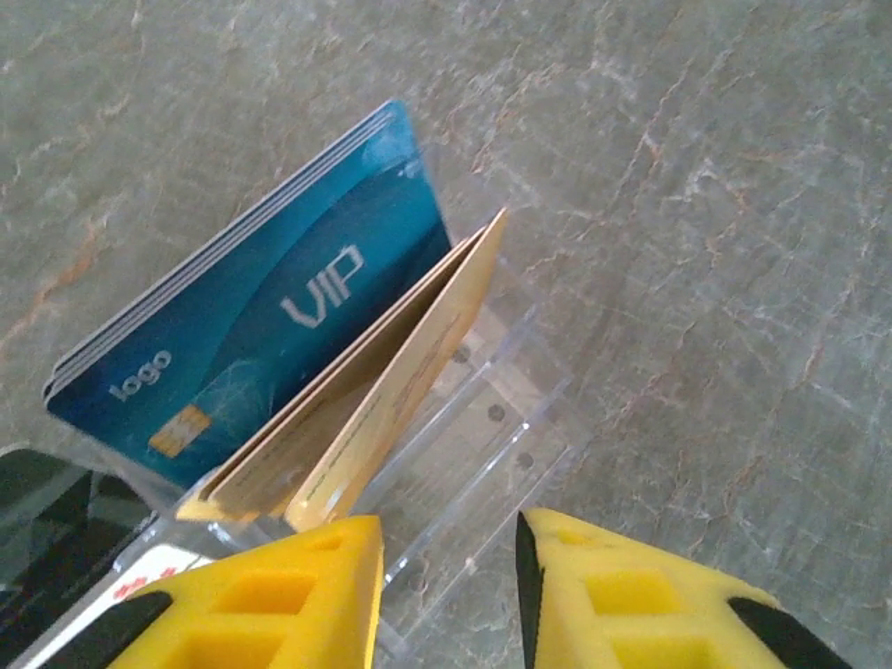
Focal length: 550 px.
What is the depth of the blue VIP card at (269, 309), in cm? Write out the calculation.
Actual size ≈ 8.7 cm
Endpoints: (105, 444), (428, 179)
Apparent size = √((428 - 105)² + (444 - 179)²) = 418 px
Depth = focal length · actual size / apparent size = 550 · 8.7 / 418 = 11.4 cm
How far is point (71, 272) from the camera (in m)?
0.204
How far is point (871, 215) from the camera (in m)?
0.274
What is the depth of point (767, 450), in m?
0.237
